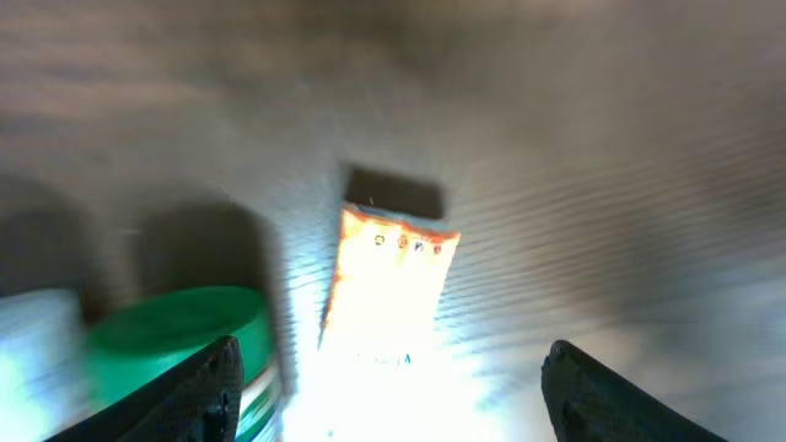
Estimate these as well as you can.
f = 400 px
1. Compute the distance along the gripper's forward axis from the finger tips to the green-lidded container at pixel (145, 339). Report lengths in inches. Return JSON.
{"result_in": 1.5}
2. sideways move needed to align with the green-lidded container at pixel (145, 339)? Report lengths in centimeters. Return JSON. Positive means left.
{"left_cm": 8.9}
